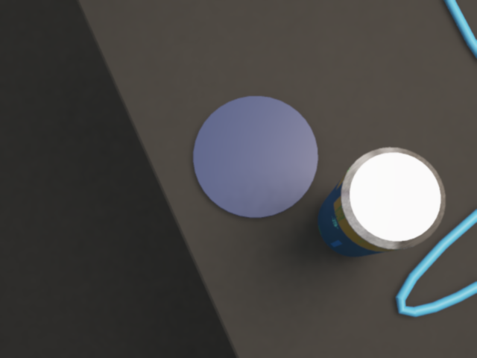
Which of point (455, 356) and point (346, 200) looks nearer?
point (346, 200)

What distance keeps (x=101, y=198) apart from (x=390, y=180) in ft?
2.889

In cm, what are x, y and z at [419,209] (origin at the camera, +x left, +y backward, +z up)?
(-9.1, -25.7, -1.5)

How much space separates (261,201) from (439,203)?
160 millimetres

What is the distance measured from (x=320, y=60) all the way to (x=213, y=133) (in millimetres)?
106

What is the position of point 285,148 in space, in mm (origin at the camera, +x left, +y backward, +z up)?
(-37, -400, 24)

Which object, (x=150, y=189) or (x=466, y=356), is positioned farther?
(x=150, y=189)

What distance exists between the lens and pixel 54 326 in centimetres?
101.9

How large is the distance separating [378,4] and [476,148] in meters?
0.142

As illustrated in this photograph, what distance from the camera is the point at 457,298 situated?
0.369m

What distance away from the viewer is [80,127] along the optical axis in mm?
1092

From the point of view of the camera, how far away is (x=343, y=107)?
407 mm

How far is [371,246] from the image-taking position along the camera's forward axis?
0.883ft

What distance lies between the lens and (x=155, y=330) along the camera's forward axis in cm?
100.6

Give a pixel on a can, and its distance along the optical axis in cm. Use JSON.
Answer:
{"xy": [382, 204], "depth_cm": 25.8}

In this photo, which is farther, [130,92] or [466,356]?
[130,92]

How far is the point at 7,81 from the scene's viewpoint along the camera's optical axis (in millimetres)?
1121

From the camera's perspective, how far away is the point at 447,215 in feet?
1.270
